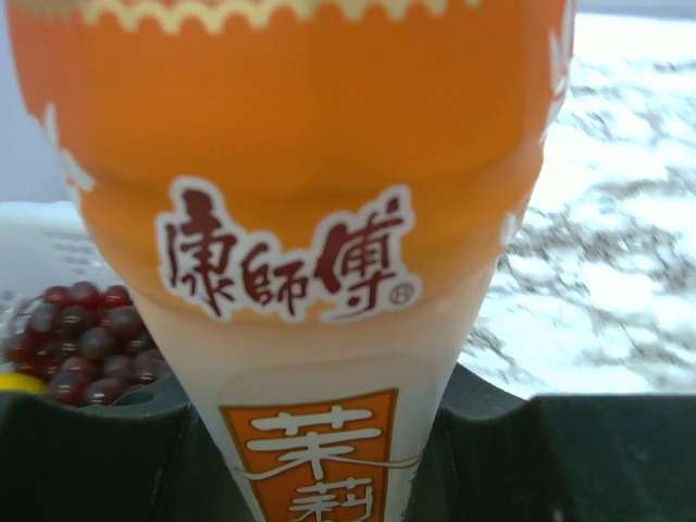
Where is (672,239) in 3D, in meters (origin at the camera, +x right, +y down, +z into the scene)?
(0.277, -0.023, 0.362)

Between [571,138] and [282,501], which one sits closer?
[282,501]

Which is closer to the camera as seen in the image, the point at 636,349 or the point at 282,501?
the point at 282,501

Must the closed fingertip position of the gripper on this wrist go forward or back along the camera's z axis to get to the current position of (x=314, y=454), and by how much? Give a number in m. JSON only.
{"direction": "back", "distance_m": 0.079}

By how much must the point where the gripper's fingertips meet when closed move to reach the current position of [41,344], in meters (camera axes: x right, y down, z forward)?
(-0.196, 0.032, 0.127)

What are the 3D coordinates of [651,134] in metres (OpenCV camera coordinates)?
(0.294, -0.129, 0.411)

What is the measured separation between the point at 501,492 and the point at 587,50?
1.823 ft

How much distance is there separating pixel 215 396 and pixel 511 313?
1.035ft

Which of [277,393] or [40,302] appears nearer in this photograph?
[277,393]

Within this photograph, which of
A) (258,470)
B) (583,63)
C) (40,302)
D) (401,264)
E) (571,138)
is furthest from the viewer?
(583,63)

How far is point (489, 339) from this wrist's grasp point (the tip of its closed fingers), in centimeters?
22.0

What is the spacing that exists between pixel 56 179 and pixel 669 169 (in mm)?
561

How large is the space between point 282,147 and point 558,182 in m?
0.409

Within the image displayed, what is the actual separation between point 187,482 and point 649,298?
1.264ft

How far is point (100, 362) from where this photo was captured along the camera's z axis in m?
0.263

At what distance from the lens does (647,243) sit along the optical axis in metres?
0.362

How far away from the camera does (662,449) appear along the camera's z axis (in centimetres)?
3.1

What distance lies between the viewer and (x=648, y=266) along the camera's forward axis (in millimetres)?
352

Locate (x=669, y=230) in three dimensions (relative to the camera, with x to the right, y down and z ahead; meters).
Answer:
(0.276, -0.031, 0.366)

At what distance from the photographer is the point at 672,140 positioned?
407mm

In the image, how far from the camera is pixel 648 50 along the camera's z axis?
0.461 meters

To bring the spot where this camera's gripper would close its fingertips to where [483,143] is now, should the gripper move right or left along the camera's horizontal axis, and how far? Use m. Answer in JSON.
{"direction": "right", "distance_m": 0.021}

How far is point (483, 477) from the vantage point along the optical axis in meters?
0.045

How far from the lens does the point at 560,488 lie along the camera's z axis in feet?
0.099

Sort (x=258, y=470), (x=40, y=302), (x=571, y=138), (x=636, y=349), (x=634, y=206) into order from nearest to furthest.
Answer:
(x=258, y=470) → (x=40, y=302) → (x=636, y=349) → (x=634, y=206) → (x=571, y=138)

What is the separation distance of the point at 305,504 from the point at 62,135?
0.075m

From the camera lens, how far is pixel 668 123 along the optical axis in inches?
16.39
